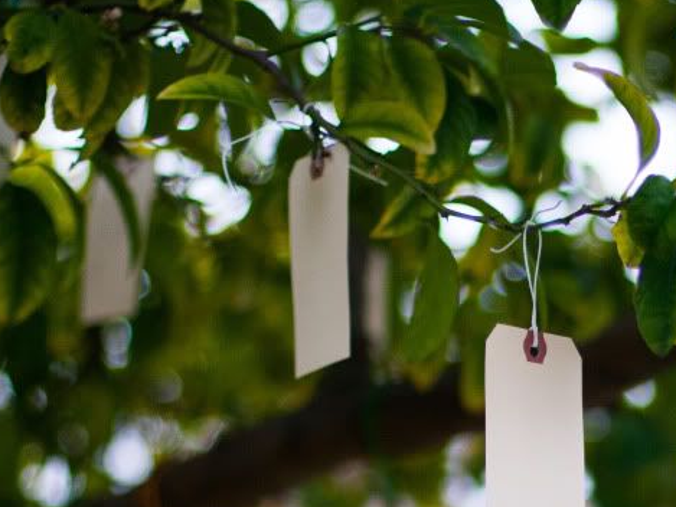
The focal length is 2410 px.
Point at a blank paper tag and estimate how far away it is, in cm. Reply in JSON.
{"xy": [535, 457], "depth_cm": 114.3}
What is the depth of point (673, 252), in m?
1.115
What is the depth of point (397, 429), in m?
1.712
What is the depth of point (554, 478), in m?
1.142
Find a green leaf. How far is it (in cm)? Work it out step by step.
Location: (20, 254)
Edge pixels: (18, 321), (23, 187)
Apparent size = √((23 − 18)² + (321 − 187)²) = 134 px
Actual size ≈ 7.3 cm
Distance from the camera = focal length × actual size ÷ apparent size = 2410 × 7.3 ÷ 134 = 131.3 cm
